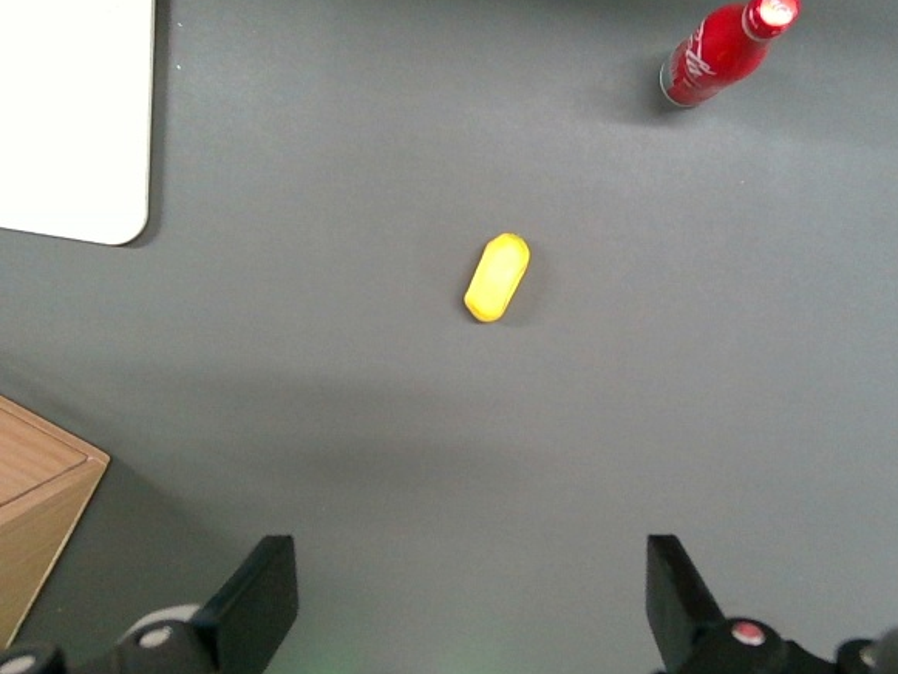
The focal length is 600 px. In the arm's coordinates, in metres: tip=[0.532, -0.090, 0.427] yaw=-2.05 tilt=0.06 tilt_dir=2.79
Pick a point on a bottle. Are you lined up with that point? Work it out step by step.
Bottle: at (727, 48)
Spot straight below the gripper: (489, 321)
Offset right in the image ≈ 0.169 m
Offset up in the image ≈ 0.202 m
Image right, in the arm's axes = (cos(yaw), sin(yaw)) = (cos(-2.05), sin(-2.05)) = (-0.461, -0.887)
Image up, in the arm's axes = (-sin(yaw), cos(yaw)) = (0.887, -0.461)
Move = offset right × image right + offset up × image up = 0.169 × (-0.461, -0.887) + 0.202 × (0.887, -0.461) = (0.101, -0.243) m
Goal = tip + move = (0.532, -0.090) + (0.101, -0.243) = (0.633, -0.333) m
Length of the move = √(0.101² + (-0.243)²) = 0.263 m
Lined up (within 0.02 m)? 0.263 ≥ 0.02, so no
